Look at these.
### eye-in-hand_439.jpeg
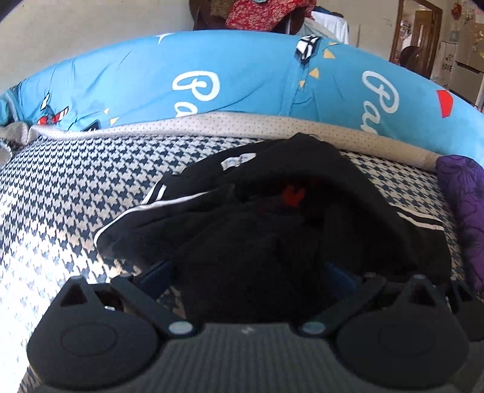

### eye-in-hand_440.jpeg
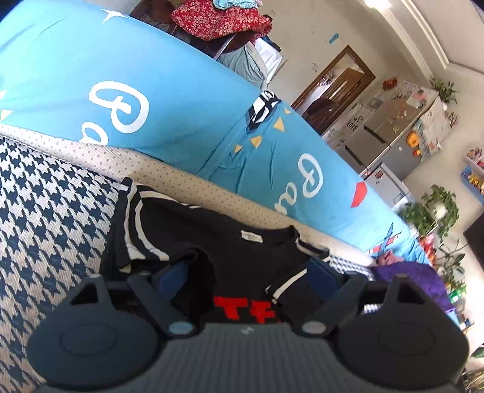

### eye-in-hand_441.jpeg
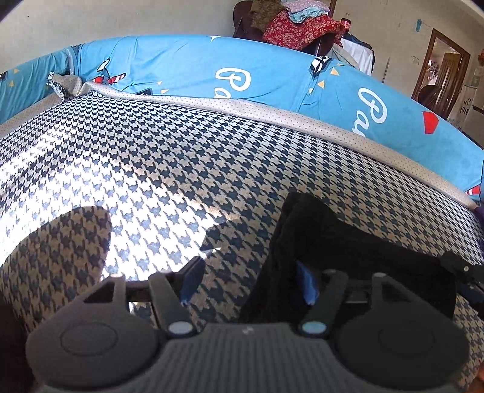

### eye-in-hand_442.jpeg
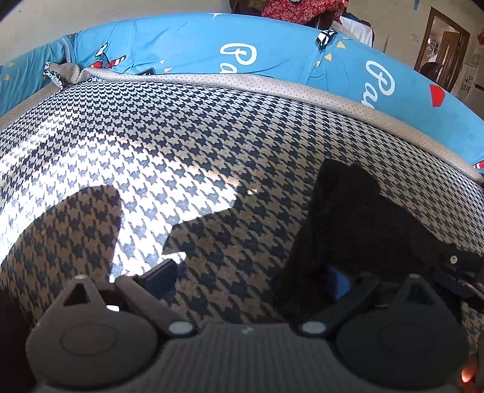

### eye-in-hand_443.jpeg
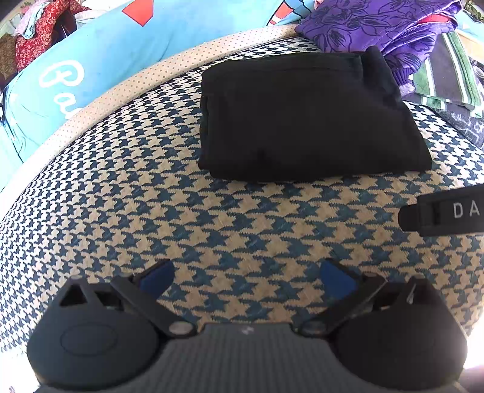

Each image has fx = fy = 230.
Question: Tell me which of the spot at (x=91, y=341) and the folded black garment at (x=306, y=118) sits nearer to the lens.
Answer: spot at (x=91, y=341)

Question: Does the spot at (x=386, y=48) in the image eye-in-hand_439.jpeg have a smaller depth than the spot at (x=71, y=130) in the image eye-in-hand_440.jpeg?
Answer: No.

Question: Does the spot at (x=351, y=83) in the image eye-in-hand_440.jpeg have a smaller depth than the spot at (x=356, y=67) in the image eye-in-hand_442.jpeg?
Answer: No.

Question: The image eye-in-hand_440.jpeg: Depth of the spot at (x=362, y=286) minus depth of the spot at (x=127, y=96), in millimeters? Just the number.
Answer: -135

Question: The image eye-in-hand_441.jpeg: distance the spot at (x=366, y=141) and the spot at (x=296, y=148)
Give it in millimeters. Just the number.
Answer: 179

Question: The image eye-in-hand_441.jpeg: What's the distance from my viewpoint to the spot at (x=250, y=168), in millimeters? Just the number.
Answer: 331

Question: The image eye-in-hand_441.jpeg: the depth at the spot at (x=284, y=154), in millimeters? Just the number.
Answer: 371

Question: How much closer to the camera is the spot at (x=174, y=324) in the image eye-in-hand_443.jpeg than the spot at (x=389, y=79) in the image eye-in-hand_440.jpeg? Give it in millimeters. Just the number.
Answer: 2889

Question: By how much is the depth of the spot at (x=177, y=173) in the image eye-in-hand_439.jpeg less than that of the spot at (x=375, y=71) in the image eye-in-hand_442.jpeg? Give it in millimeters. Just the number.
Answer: 91

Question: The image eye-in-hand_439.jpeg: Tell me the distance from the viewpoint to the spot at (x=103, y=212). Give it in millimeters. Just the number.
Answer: 233

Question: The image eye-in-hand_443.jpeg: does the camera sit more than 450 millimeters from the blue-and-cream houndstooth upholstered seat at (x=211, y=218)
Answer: No.

